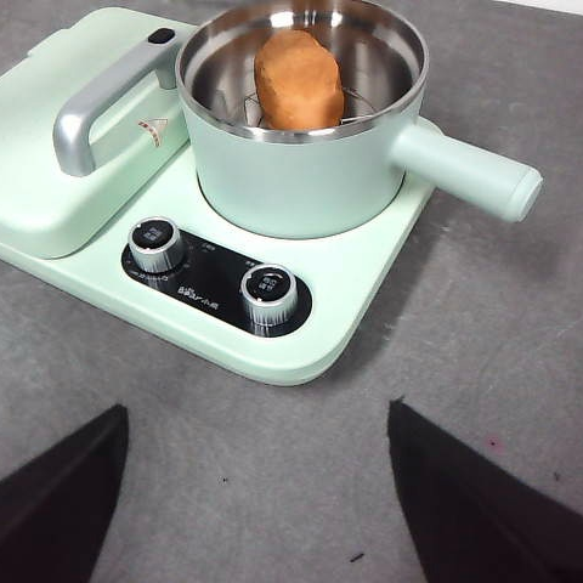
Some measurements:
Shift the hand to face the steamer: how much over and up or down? right by 1.1 inches; up by 0.5 inches
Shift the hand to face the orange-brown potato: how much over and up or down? right by 1.1 inches; up by 2.8 inches
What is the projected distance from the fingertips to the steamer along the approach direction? ~8.9 inches
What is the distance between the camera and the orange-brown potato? ~13.3 inches
